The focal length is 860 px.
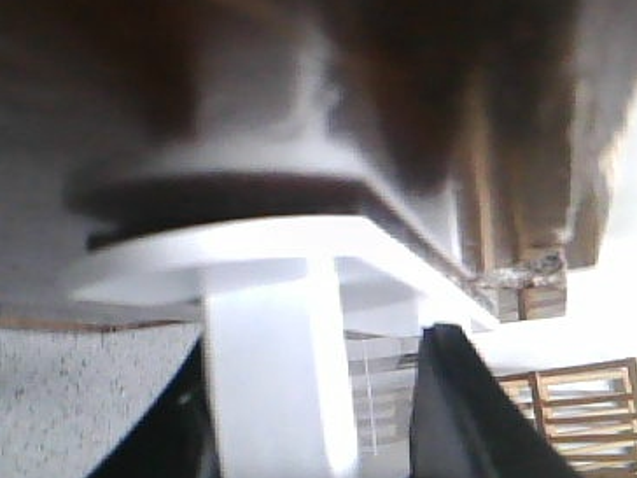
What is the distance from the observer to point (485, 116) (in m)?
0.090

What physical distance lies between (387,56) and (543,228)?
0.363ft

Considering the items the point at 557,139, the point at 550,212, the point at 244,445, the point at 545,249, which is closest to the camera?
the point at 244,445

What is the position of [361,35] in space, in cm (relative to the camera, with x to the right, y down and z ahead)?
(0.3, -1.5, 6.3)

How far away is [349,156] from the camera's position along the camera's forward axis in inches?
3.42

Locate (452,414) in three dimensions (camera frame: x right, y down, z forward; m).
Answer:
(0.014, 0.018, 0.093)

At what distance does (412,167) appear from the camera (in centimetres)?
9.7

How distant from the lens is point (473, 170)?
11.0cm

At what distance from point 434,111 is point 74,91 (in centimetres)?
3.6

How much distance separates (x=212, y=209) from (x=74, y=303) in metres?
0.045

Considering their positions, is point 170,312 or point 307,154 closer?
point 307,154

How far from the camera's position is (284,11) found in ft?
0.187

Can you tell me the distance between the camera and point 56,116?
0.210ft

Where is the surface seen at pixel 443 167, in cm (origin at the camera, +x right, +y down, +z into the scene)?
(1.5, -0.9, 10.2)

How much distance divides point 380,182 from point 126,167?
32mm

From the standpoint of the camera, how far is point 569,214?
166mm

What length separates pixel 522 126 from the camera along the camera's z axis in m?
0.101

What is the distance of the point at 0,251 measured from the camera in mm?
102

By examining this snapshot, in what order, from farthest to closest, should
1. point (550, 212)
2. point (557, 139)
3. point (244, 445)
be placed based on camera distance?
1. point (550, 212)
2. point (557, 139)
3. point (244, 445)

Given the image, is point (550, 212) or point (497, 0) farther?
point (550, 212)

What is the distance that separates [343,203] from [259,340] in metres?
0.020

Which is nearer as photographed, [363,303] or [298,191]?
[298,191]
